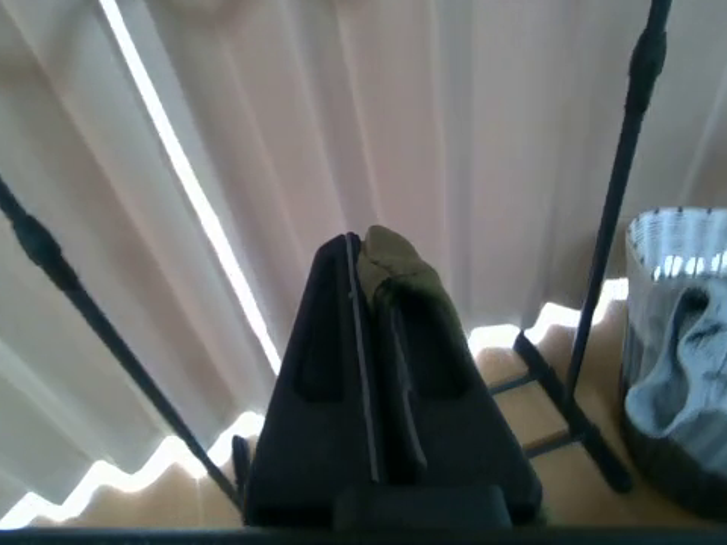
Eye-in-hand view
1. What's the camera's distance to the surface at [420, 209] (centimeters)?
88.5 cm
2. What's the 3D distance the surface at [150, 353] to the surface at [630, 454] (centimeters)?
96.9 cm
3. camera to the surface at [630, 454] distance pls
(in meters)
1.031 m
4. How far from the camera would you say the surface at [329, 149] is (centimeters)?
72.0 cm
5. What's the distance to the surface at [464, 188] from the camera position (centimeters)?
89.9 cm
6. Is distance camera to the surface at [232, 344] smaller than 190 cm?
Yep
